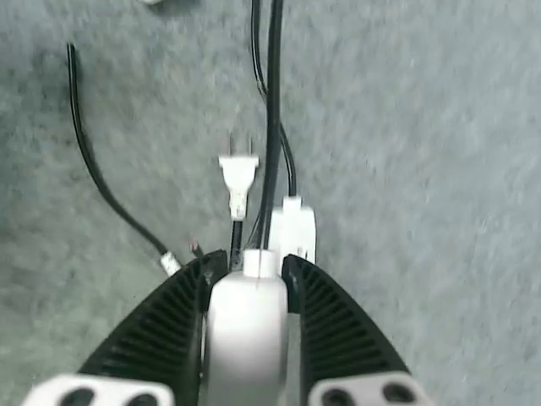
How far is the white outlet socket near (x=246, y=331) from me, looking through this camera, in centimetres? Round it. 11 cm
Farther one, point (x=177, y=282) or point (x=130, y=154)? point (x=130, y=154)
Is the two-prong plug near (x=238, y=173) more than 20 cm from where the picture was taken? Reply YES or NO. YES
